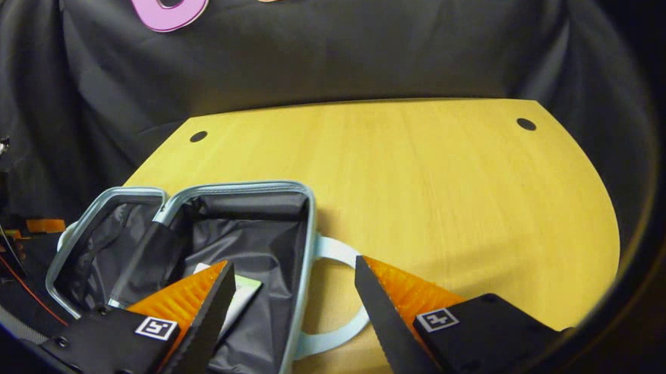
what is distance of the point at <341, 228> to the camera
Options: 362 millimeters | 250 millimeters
362 millimeters

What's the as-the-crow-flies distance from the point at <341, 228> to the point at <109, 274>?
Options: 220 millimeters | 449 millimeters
449 millimeters

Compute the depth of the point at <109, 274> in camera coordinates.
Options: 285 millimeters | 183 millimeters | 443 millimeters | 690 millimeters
285 millimeters

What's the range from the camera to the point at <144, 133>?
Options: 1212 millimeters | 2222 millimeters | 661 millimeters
661 millimeters

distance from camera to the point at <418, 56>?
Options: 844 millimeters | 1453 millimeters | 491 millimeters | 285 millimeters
491 millimeters

